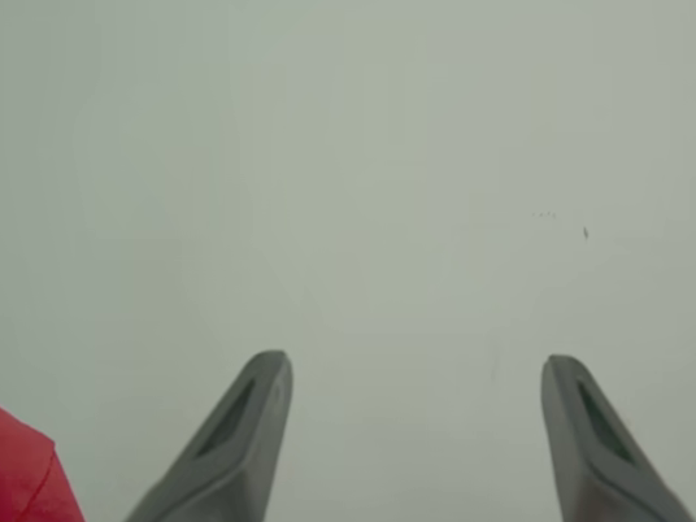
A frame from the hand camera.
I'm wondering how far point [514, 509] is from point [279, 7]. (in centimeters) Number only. 50.1
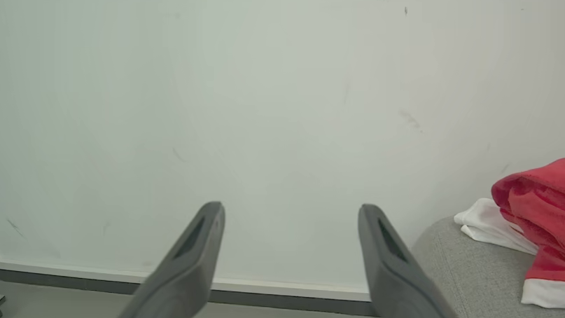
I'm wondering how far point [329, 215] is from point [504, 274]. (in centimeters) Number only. 34.9
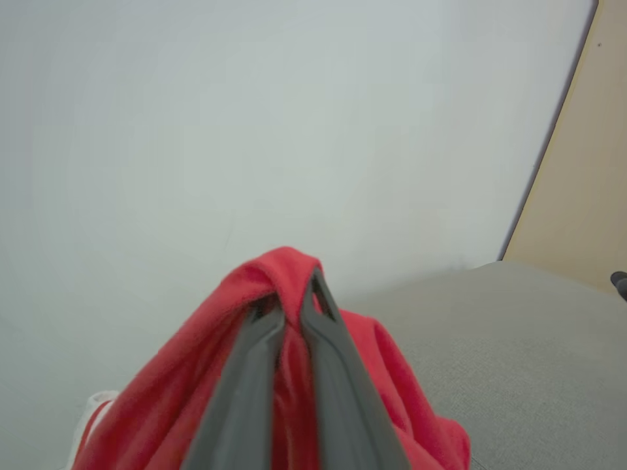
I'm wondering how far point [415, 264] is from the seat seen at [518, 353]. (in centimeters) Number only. 46.1
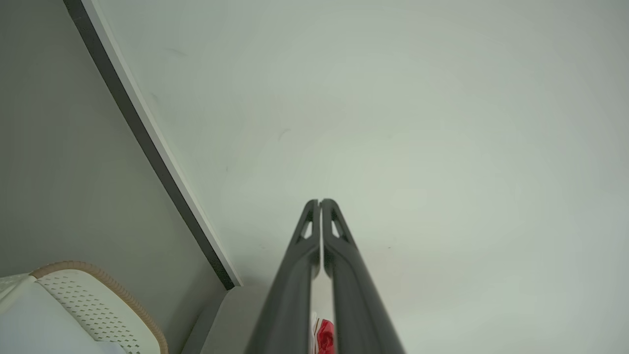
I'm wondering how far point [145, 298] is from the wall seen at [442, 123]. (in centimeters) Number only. 79.6
